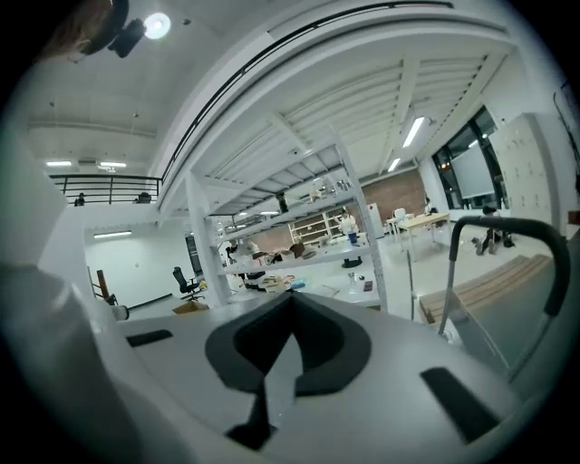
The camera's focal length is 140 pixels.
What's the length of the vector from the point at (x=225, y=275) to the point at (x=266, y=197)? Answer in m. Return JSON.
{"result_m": 1.43}
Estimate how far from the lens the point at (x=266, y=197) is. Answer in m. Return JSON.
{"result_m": 2.09}
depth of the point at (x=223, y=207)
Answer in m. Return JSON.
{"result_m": 1.90}
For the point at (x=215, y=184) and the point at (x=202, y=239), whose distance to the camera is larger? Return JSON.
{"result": "point at (x=215, y=184)"}
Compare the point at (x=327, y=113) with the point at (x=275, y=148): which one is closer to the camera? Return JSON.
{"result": "point at (x=327, y=113)"}
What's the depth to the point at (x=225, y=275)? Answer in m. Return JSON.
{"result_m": 2.02}
